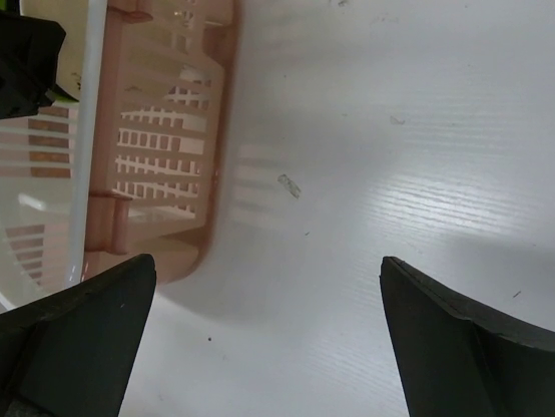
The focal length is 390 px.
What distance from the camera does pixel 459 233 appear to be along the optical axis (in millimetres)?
280

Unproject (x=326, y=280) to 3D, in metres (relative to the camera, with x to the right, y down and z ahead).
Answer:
(0.043, 0.064, 0.349)

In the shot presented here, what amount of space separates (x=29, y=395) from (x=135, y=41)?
28.9 centimetres

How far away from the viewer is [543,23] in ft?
0.82

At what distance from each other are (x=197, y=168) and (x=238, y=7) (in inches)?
6.86

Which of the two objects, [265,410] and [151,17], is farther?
[265,410]

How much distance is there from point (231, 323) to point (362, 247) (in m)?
0.18

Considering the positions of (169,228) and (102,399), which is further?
(169,228)

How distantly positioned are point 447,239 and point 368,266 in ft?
0.22

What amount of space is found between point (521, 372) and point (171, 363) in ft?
1.61

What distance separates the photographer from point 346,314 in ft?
1.10

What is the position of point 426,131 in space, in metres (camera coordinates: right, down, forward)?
(0.112, -0.058, 0.295)

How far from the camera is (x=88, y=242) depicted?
0.975ft

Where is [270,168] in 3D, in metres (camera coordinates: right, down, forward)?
(-0.006, -0.039, 0.390)

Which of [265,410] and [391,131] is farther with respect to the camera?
[265,410]

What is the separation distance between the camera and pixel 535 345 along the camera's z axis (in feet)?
0.22

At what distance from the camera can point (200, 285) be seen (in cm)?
45.4

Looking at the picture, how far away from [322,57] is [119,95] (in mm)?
176

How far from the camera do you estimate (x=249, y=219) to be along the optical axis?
0.41m

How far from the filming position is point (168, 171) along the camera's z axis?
0.36 metres

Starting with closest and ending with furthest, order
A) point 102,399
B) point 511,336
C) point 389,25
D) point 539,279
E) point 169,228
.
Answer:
point 511,336 < point 102,399 < point 539,279 < point 389,25 < point 169,228

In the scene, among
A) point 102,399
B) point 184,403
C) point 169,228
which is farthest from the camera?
point 184,403

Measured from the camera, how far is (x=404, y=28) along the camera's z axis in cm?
30.6
